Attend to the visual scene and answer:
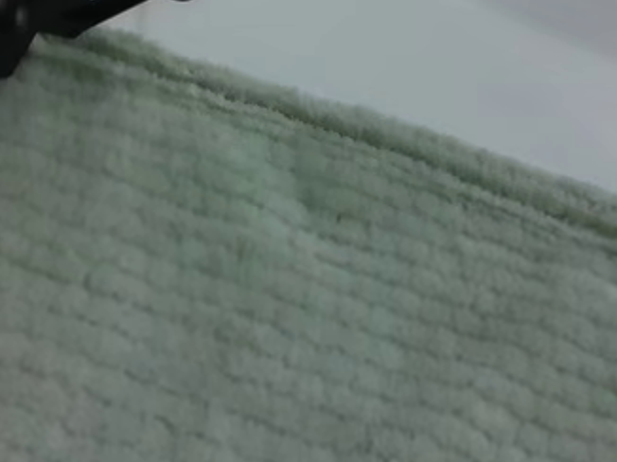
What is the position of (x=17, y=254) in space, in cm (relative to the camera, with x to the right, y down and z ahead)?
(-6.9, 0.6, 26.8)

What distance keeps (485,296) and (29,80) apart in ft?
0.436

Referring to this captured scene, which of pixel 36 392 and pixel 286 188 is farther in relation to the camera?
pixel 286 188

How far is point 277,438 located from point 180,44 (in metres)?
0.134

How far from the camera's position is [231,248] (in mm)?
285

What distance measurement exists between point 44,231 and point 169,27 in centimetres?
9.3

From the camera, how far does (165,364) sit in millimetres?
259

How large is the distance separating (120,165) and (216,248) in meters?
0.035

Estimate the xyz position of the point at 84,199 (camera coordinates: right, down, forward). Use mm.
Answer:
(-56, -8, 284)

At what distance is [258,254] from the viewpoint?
0.286 metres

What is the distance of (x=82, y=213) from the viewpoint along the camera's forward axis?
281 mm

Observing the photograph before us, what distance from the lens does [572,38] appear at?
1.267 ft

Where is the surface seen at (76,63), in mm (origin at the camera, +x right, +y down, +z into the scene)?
(-64, -46, 314)

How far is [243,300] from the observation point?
27.6 cm

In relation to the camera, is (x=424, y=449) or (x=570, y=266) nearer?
(x=424, y=449)

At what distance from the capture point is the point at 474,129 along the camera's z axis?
344 mm

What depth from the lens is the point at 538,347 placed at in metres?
0.288

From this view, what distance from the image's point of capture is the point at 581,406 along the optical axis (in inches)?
11.03

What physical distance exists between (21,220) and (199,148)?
54mm

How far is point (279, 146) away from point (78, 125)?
0.054 meters

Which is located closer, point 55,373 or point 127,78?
point 55,373
